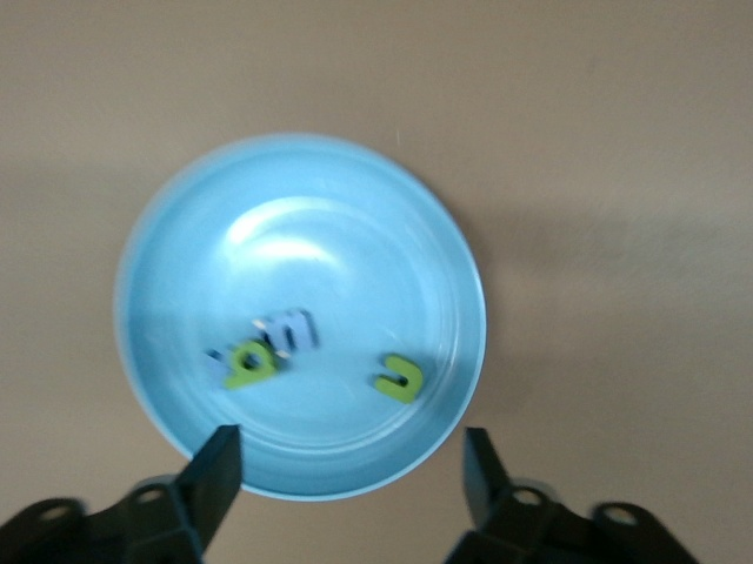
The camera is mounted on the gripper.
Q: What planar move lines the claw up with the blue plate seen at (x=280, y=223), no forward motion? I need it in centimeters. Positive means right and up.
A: (-5, 9)
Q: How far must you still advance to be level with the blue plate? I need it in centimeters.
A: 10
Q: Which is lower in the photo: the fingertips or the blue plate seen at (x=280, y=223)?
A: the fingertips
